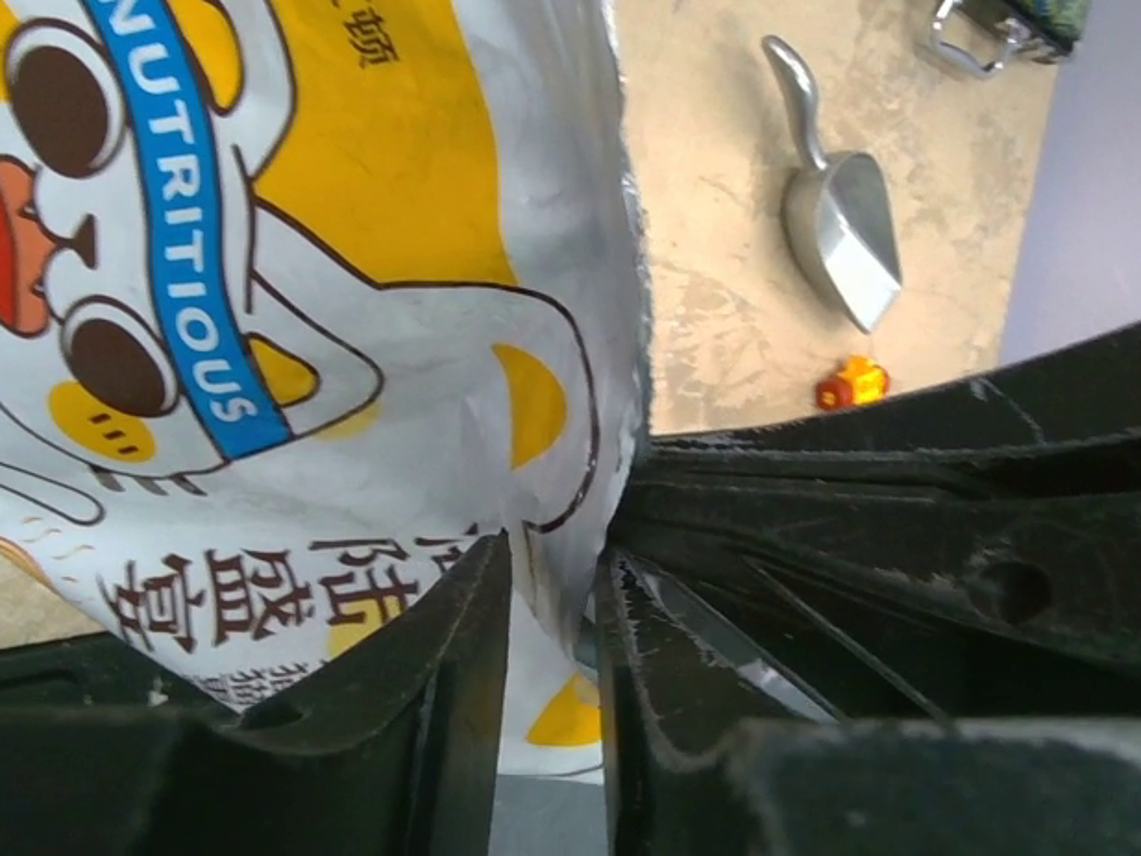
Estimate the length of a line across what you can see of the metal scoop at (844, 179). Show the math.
Physical span ≈ 6.9 cm
Endpoints: (786, 189), (881, 173)
Span in the image = √((881 - 786)² + (189 - 173)²) = 96 px
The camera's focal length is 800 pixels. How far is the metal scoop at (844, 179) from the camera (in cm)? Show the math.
Distance = focal length · physical span / span in the image = 800 · 6.9 / 96 = 57.5 cm
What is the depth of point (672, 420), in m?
0.532
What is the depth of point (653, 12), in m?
0.445
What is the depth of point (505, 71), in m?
0.114
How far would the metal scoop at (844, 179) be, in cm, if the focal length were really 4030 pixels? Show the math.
Distance = focal length · physical span / span in the image = 4030 · 6.9 / 96 = 289.7 cm
